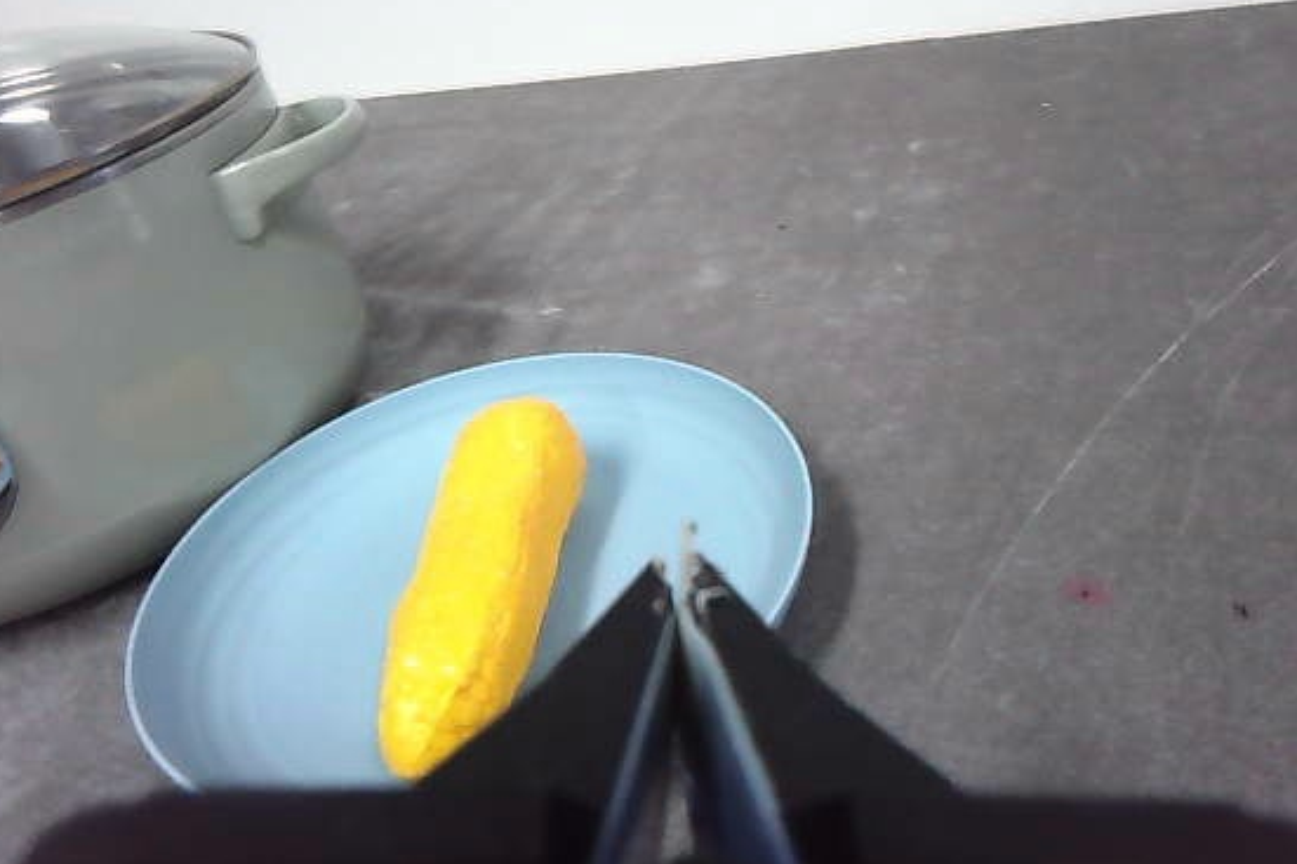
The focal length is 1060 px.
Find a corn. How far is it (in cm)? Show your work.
Pixel: (469, 608)
Endpoints: (418, 569), (543, 611)
Size in the image = sqrt((543 - 418)^2 + (611 - 569)^2) = 132 px
Real size ≈ 3.5 cm
Distance = focal length * real size / size in the image = 1060 * 3.5 / 132 = 28.1 cm
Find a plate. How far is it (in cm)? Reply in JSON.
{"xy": [255, 643], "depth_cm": 31.7}
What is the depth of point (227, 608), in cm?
32.8
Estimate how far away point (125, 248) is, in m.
0.314
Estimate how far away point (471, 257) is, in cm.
54.6
